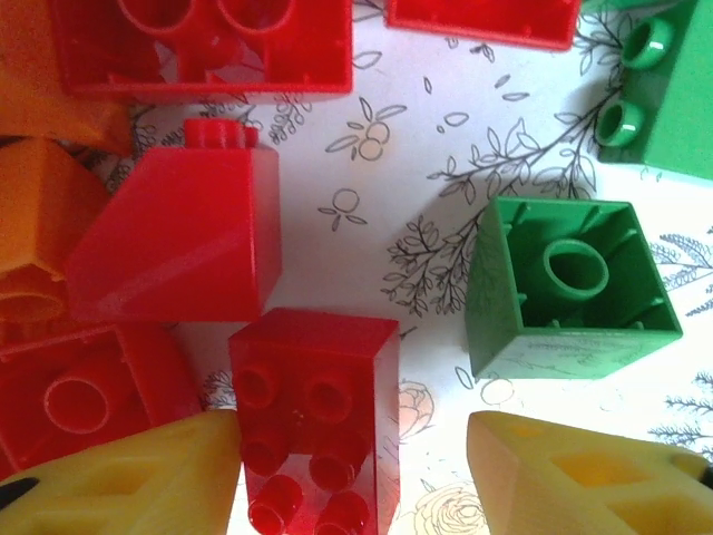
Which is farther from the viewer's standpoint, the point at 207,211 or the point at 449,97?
the point at 449,97

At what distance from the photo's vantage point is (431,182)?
101mm

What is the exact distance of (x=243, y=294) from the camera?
0.073m

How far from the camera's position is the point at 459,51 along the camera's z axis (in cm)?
9.4

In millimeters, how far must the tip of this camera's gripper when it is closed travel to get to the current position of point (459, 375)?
32

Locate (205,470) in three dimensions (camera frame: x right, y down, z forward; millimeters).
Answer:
(-27, 35, 75)

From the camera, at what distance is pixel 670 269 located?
4.27 inches

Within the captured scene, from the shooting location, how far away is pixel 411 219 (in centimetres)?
10.3

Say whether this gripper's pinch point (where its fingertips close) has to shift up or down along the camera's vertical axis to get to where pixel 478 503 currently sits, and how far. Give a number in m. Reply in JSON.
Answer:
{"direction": "down", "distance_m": 0.033}

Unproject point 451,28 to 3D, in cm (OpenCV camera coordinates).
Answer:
(1.5, -4.0, 7.2)

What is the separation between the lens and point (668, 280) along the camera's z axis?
0.109 m

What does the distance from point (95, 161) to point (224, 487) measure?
7.5 centimetres

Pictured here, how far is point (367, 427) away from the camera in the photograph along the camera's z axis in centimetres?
8.9

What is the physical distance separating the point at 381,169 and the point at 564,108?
44 millimetres

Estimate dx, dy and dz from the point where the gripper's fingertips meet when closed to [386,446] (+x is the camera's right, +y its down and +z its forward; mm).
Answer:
(4, 6, 5)

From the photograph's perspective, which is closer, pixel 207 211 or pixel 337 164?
pixel 207 211

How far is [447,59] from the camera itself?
9.4 centimetres

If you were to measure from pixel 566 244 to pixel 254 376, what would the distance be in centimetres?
6.9

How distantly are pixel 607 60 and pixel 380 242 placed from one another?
65 mm

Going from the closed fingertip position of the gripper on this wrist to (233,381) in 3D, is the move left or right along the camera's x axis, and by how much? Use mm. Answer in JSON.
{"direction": "left", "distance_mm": 27}

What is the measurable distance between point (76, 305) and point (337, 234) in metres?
0.054

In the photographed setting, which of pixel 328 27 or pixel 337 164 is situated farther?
pixel 337 164

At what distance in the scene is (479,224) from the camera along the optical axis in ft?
0.340

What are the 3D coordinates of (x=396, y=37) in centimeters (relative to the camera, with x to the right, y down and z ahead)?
(0.8, -5.0, 9.3)

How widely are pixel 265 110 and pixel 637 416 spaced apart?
0.126 metres
